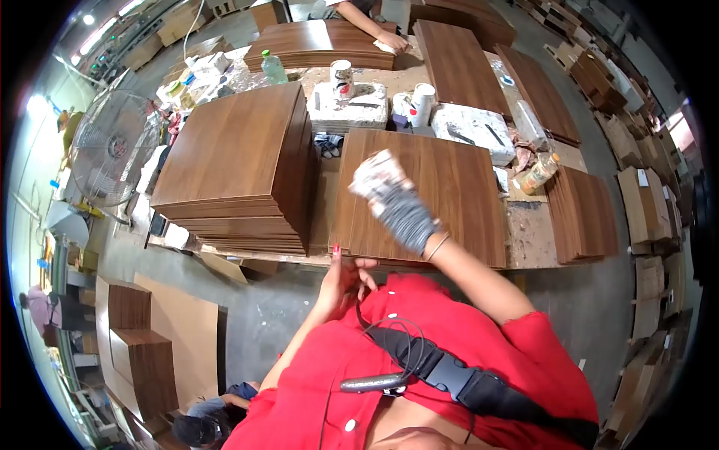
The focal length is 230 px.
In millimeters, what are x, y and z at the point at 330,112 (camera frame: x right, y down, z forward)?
(-95, -380, 685)

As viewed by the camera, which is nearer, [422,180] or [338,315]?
[338,315]

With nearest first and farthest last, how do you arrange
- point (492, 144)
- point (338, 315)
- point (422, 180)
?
point (338, 315) < point (422, 180) < point (492, 144)

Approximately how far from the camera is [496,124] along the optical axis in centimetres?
67.2

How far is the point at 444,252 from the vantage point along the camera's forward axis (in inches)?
14.44

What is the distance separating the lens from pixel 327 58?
0.854 metres

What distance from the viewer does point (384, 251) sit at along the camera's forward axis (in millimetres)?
432

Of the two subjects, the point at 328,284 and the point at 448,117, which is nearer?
the point at 328,284

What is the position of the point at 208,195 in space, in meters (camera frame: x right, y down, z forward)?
(-0.270, -0.059, 0.344)

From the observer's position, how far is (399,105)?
763mm

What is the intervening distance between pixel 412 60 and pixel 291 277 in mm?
1439

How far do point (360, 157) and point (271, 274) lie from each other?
1181 millimetres

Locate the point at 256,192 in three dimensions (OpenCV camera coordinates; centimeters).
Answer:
(-16.5, -5.7, 34.0)

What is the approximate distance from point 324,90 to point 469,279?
2.451 ft

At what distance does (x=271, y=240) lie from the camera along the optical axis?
52.8cm

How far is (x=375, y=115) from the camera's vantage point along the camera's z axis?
67.4 cm

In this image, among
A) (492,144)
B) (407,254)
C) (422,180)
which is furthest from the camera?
(492,144)

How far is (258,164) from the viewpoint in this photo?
36.2cm

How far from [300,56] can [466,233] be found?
108.5 centimetres

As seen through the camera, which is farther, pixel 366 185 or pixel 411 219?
pixel 366 185

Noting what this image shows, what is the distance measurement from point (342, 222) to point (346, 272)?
0.326 ft

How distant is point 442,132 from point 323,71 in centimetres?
62.1

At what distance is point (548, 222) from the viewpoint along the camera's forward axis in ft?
2.170
